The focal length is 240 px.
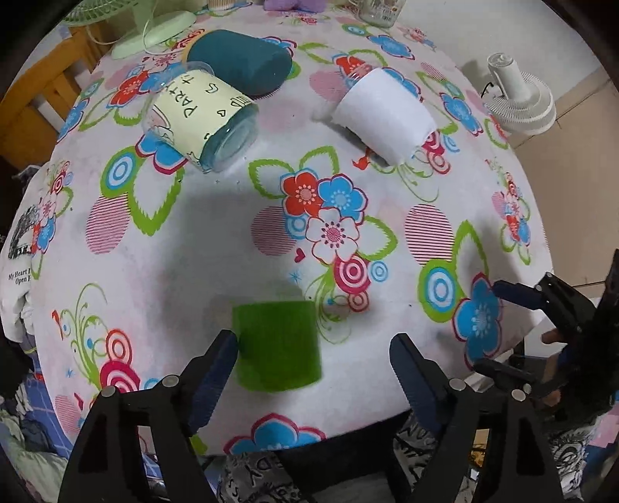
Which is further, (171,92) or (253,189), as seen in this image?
(253,189)

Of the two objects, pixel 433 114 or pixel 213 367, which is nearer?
pixel 213 367

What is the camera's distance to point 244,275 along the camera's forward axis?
6.40 inches

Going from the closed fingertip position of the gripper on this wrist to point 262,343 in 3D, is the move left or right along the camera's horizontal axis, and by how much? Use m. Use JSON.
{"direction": "left", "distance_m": 0.026}

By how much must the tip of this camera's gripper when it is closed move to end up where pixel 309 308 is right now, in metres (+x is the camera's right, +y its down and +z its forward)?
(-0.001, -0.013, 0.007)

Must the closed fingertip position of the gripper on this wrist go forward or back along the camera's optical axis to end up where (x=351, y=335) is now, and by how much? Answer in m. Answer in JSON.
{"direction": "forward", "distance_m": 0.038}

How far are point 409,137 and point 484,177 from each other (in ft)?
0.53

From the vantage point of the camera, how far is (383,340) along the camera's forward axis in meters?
0.17

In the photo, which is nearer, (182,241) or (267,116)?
(182,241)

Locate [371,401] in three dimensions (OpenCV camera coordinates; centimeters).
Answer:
(4.7, 10.4, 16.3)

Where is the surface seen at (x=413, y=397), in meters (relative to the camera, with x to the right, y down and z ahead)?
(0.043, 0.054, 0.083)

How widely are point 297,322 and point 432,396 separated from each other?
80 mm

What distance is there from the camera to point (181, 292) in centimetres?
15.3

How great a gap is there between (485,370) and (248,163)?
0.789 ft

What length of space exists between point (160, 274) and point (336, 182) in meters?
0.16

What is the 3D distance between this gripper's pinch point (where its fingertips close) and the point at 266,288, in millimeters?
51

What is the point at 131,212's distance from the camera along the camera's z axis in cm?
15.3

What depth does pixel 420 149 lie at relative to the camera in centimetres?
20.7

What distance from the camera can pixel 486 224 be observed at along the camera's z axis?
0.690 ft

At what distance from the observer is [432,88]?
239mm

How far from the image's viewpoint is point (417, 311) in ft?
0.59

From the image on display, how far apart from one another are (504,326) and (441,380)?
20.5 centimetres

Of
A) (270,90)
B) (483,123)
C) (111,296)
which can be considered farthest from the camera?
(483,123)

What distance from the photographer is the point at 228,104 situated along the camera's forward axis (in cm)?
11.7

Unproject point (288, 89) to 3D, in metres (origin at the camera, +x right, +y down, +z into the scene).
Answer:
(-0.025, -0.187, 0.194)

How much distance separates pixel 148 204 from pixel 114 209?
39mm

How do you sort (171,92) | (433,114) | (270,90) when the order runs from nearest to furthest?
(171,92)
(270,90)
(433,114)
